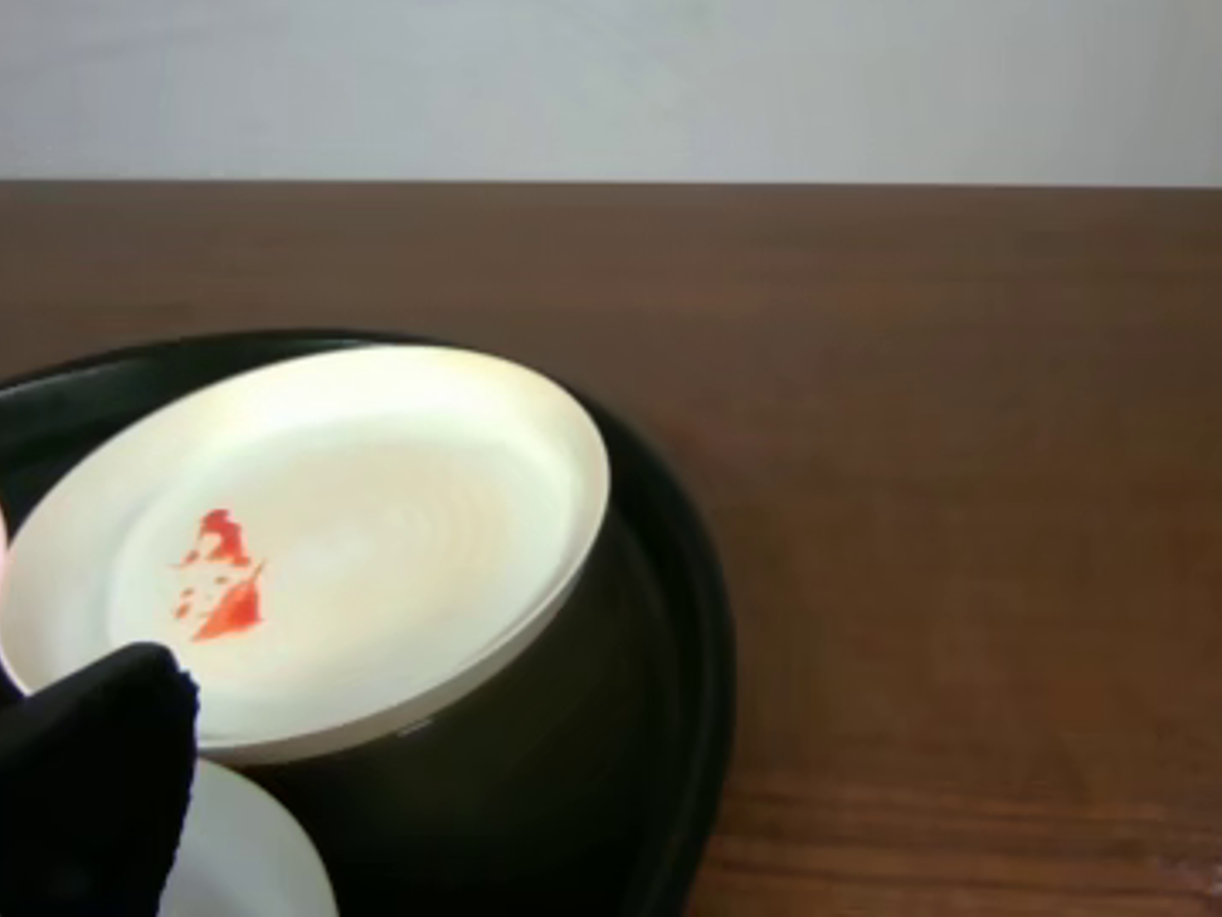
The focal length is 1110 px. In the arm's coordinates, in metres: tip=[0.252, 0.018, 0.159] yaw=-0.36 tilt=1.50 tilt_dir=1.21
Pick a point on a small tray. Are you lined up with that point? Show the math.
Small tray: pixel (531, 810)
Going straight down, the gripper lands: below the image
Gap right in the image ≈ -0.054 m
Gap up in the image ≈ 0.116 m
Image right, in the arm's axes = (cos(yaw), sin(yaw)) = (cos(-0.36), sin(-0.36)) = (0.936, -0.352)
Image up, in the arm's axes = (-sin(yaw), cos(yaw)) = (0.352, 0.936)
Move = gap right · image right + gap up · image up = -0.054 · (0.936, -0.352) + 0.116 · (0.352, 0.936) = (-0.010, 0.128) m
Goal = tip + move = (0.252, 0.018) + (-0.010, 0.128) = (0.242, 0.146) m
Length of the move = √((-0.010)² + 0.128²) = 0.128 m
Lined up (within 0.02 m)? 0.128 ≥ 0.02, so no
